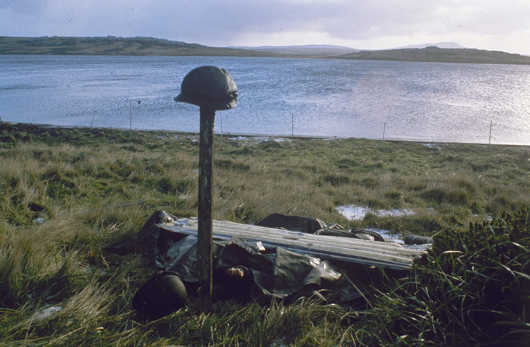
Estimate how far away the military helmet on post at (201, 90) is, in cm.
206.4
